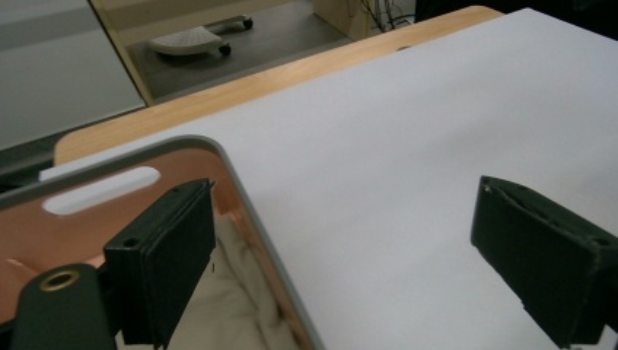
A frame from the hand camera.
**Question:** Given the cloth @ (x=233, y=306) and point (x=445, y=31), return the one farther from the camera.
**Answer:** point (x=445, y=31)

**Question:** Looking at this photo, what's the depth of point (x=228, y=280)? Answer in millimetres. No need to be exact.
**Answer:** 263

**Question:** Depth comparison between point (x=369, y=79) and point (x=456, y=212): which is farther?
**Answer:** point (x=369, y=79)

